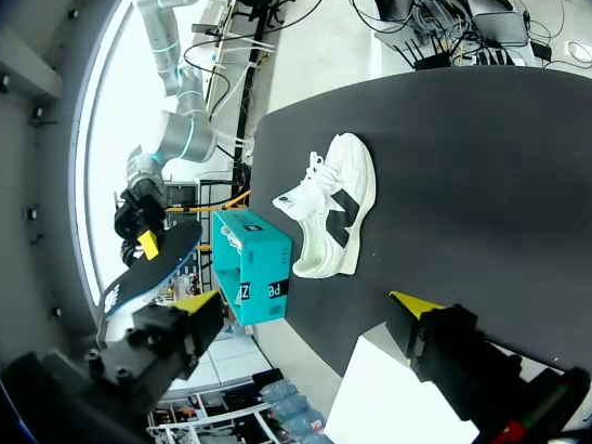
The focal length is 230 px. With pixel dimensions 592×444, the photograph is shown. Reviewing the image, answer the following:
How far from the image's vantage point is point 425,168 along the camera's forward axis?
0.31 m

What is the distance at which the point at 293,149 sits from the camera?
649mm

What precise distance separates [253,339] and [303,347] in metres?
1.53

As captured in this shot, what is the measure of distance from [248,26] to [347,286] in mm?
4145

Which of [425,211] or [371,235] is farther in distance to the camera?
[371,235]

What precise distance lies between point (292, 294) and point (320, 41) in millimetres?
2190

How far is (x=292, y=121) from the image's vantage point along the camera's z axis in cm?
64.9

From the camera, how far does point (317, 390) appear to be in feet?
6.19

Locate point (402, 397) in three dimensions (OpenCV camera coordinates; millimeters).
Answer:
(126, 215, 192)

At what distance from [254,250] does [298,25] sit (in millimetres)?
2785

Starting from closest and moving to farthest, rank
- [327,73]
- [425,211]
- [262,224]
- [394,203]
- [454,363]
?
[454,363], [425,211], [394,203], [262,224], [327,73]

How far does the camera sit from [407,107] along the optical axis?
12.83 inches

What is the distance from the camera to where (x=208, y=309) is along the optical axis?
0.296 ft

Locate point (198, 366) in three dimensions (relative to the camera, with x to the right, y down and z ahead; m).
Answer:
(-1.364, 2.017, 2.497)

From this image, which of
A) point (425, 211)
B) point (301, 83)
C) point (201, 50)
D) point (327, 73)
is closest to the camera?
point (425, 211)

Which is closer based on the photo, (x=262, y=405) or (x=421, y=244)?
(x=421, y=244)

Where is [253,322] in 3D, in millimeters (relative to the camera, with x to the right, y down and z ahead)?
(-135, 319, 669)

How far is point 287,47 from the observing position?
2.19 meters

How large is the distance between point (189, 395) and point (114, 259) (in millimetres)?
2283

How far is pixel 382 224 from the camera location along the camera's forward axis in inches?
15.60

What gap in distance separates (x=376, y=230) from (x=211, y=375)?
3140 mm

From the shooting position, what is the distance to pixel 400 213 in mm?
360

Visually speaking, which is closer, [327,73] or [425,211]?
[425,211]
